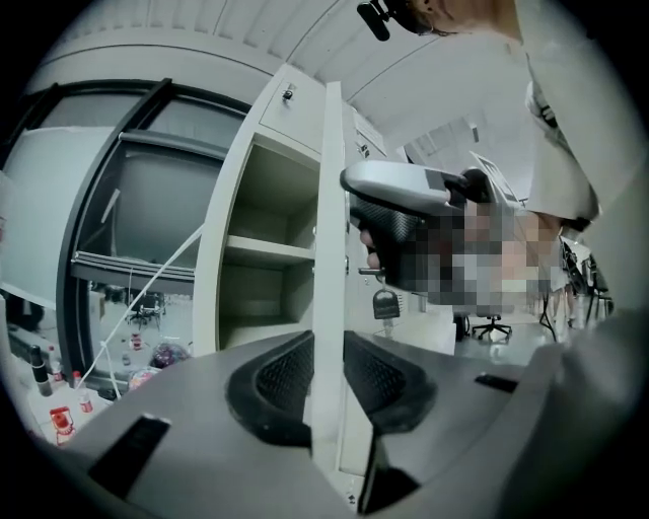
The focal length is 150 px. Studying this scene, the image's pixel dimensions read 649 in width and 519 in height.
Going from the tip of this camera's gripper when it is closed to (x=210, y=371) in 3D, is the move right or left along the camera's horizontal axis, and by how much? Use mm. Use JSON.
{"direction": "left", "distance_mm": 56}

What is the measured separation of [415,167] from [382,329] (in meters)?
0.417

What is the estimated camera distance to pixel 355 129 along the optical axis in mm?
484

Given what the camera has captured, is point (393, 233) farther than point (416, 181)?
Yes

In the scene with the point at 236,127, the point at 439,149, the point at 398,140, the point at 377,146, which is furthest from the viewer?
the point at 439,149

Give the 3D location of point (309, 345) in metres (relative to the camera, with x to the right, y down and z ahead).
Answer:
(-0.012, 0.059, 0.095)

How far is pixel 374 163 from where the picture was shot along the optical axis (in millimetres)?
94

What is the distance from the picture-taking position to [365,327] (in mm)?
351

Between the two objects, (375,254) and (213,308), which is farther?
(213,308)

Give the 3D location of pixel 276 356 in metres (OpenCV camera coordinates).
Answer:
(-0.025, 0.049, 0.066)

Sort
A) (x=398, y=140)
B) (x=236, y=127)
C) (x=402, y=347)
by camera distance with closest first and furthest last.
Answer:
(x=402, y=347)
(x=236, y=127)
(x=398, y=140)

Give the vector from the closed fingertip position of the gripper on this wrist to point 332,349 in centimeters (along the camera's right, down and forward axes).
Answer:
(-0.5, 1.1, -1.2)

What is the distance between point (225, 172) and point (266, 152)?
0.128 metres

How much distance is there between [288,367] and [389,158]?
33.52 inches

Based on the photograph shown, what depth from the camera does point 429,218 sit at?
0.103 m

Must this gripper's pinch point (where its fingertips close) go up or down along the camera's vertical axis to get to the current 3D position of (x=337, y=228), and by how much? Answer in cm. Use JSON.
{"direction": "up", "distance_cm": 7.5}

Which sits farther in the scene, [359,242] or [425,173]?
[359,242]

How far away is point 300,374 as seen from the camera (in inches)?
3.23

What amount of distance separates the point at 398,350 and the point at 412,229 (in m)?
0.094

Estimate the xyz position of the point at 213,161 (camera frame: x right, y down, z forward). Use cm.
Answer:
(-75.0, -63.5, 77.3)

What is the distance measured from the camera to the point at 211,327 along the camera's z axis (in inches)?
6.57

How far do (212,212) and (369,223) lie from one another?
0.216m

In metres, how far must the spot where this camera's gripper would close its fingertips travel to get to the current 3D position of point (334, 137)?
0.166

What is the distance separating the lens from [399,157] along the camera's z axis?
2.445 ft

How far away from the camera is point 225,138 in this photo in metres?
0.824

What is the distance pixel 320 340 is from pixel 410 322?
22.52 inches

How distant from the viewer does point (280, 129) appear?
0.276 metres
